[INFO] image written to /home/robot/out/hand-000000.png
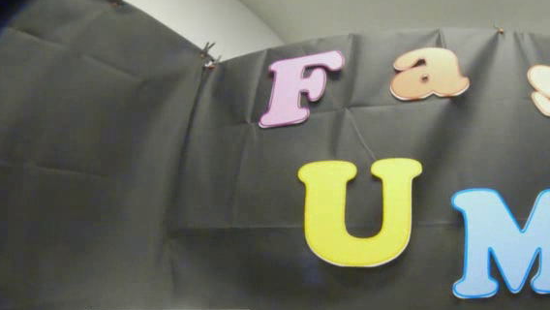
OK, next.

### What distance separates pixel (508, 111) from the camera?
723 mm.

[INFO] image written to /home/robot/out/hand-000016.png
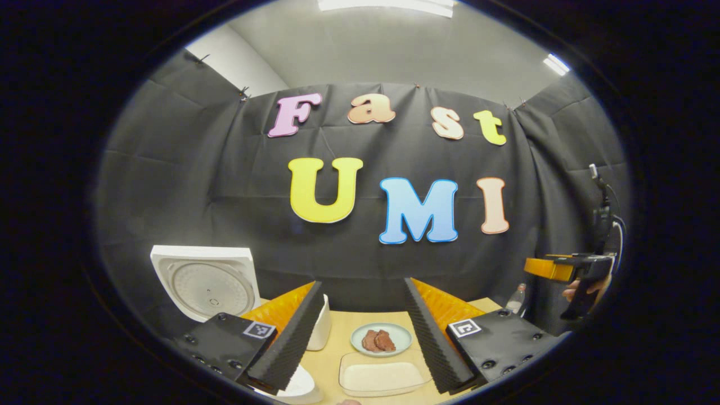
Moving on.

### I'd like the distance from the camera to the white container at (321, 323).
456 mm.

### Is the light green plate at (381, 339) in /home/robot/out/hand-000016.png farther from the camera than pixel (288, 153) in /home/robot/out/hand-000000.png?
Nope.

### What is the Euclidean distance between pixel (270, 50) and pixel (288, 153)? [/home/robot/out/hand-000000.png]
596 mm.

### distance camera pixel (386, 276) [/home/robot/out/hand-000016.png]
765 mm.

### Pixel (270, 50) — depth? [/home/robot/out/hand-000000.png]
1303 mm.

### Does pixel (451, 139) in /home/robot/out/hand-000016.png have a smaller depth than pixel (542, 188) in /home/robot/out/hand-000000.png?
Nope.

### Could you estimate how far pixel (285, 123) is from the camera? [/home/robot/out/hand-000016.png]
866 mm.

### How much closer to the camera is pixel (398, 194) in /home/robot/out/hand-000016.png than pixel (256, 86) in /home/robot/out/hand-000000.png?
426 mm.

